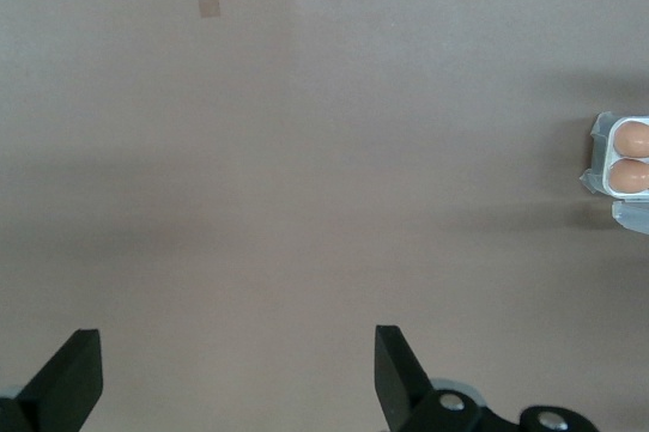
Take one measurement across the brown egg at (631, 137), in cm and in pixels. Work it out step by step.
True size ~ 4.2 cm
Endpoints: (631, 121), (631, 157)
Size in pixels = 157 - 121 = 36 px
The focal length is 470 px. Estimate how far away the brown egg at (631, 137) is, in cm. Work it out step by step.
Depth = focal length * true size / size in pixels = 470 * 4.2 / 36 = 54.8 cm
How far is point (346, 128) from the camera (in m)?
0.571
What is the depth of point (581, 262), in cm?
60.7
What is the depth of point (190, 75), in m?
0.556
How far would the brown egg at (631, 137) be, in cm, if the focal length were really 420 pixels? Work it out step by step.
Depth = focal length * true size / size in pixels = 420 * 4.2 / 36 = 49.0 cm
